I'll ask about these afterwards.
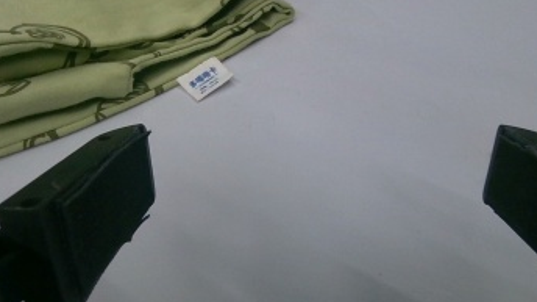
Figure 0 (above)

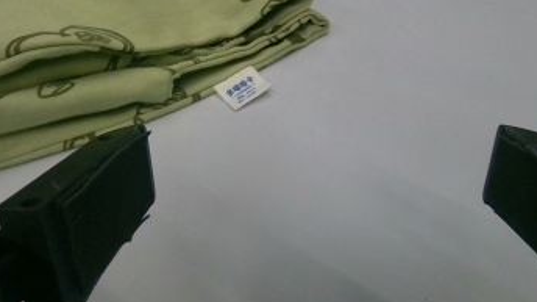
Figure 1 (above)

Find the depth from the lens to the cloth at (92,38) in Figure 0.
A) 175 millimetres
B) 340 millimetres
A

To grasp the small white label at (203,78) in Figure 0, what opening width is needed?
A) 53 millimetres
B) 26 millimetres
B

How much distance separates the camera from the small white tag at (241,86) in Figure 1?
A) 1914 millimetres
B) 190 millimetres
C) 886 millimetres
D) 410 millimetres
B

